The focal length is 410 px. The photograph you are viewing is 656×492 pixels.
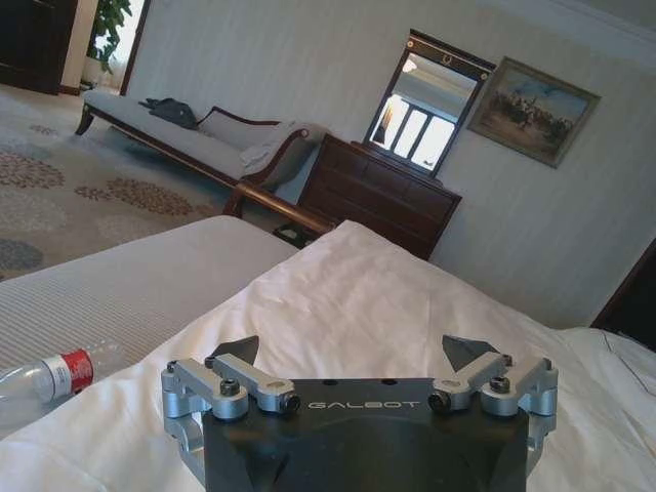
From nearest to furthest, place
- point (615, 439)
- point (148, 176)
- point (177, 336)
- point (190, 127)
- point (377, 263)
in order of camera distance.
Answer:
point (177, 336) < point (615, 439) < point (377, 263) < point (148, 176) < point (190, 127)

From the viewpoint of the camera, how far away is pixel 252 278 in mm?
1295

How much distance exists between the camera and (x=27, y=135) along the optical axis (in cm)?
277.3

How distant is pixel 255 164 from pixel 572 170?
2548 mm

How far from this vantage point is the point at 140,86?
12.548 feet

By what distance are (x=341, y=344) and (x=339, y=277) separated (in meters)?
0.367

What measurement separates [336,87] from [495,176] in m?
1.557

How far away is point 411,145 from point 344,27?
113.3cm

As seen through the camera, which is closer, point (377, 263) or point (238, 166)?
point (377, 263)

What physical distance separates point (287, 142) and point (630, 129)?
8.755 ft

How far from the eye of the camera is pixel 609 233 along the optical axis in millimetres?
3323

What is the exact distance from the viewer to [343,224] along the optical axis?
1715mm

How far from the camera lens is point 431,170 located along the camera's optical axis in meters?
3.464

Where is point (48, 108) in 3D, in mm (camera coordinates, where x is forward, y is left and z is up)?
(3619, 2540, 1299)

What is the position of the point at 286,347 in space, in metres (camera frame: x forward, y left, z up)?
(0.691, 0.075, -0.164)

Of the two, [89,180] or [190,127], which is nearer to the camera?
[89,180]

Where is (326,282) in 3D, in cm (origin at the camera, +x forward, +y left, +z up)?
(106.2, 1.0, -8.0)

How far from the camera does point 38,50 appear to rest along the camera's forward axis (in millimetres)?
3770

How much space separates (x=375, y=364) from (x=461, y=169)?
9.866 feet

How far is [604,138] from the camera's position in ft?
10.461

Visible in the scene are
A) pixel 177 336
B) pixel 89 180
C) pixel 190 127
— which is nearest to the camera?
pixel 177 336

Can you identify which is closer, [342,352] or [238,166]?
[342,352]

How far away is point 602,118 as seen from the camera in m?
3.159
